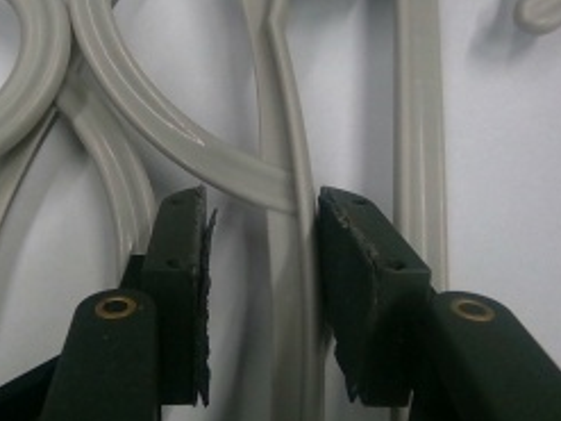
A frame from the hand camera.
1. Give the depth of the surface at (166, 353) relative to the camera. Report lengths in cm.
7.1 centimeters
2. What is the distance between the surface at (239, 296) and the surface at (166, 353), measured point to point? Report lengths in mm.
43 millimeters
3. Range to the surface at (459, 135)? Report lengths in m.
0.132 meters
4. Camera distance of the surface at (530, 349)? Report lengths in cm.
6.5 centimeters
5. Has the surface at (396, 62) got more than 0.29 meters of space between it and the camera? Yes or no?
no
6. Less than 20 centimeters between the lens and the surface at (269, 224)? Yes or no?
yes
